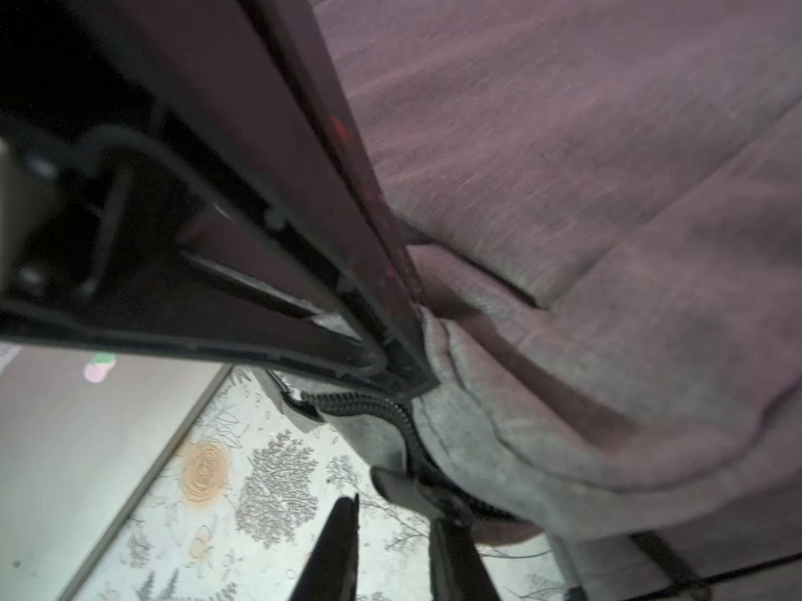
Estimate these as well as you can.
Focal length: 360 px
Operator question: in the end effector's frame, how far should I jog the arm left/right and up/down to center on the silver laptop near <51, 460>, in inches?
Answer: You'd move 10 inches to the left and 5 inches down.
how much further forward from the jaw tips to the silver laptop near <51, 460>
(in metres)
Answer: 0.14 metres in the pointing direction.
